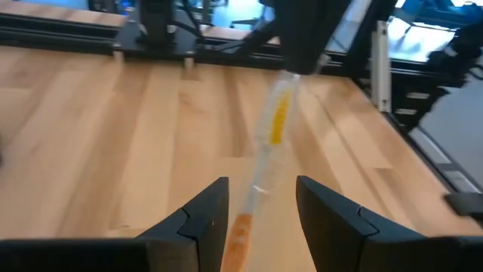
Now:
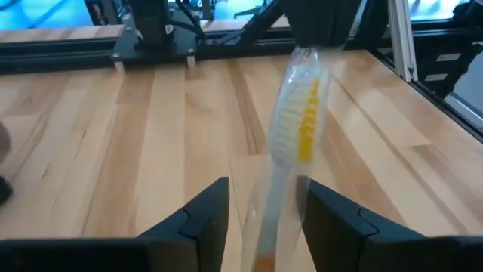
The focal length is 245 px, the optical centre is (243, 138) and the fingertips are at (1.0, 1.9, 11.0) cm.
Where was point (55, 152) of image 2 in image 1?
[47, 129]
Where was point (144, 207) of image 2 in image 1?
[130, 196]
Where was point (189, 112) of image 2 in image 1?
[182, 111]
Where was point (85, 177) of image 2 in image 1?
[75, 159]
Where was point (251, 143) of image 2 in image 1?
[236, 146]
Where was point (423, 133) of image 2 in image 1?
[387, 158]
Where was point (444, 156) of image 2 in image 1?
[402, 180]
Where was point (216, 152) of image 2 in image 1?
[204, 151]
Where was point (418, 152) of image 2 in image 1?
[381, 174]
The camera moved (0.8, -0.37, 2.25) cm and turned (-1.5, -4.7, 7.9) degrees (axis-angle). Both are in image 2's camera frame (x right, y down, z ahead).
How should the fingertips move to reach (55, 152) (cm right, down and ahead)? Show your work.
In image 1: (47, 129)
Lens distortion: small
Corrected for the turn = (47, 129) rotated by (1.5, 4.7, -7.9) degrees = (78, 147)
Disparity in x = 78 − 55 = 23 px
Pixels from centre = 78 − 243 = -165 px
Depth = (focal length × move right − pixels from centre × move ahead) ÷ disparity = (245 × 0.8 − (-165) × 2.25) ÷ 23 = (196 − (-371.25)) ÷ 23 = 567.25 ÷ 23 = 24.7 cm
Right of the camera ≈ -19.2 cm
Down from the camera ≈ 1.4 cm
From the fingertips = (right, down, depth) − fingertips = (-19.2, 1.4, 24.7) − (1.0, 1.9, 11.0) = (-20.2, -0.5, 13.7) cm
Between the fingers? no
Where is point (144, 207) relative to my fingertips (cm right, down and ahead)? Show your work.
In image 1: (130, 196)
Lens distortion: small
Corrected for the turn = (130, 196) rotated by (1.5, 4.7, -7.9) degrees = (162, 201)
Disparity in x = 162 − 144 = 18 px
Pixels from centre = 162 − 243 = -81 px
Depth = (focal length × move right − pixels from centre × move ahead) ÷ disparity = (245 × 0.8 − (-81) × 2.25) ÷ 18 = (196 − (-182.25)) ÷ 18 = 378.25 ÷ 18 = 21.0 cm
Right of the camera = (x − centre x) × depth ÷ focal length = (144 − 243) × 21.0 ÷ 245 = -8.5 cm
Down from the camera = (y − centre y) × depth ÷ focal length = (207 − 138) × 21.0 ÷ 245 = 5.9 cm
From the fingertips = (right, down, depth) − fingertips = (-8.5, 5.9, 21.0) − (1.0, 1.9, 11.0) = (-9.5, 4.0, 10.0) cm
Between the fingers? no
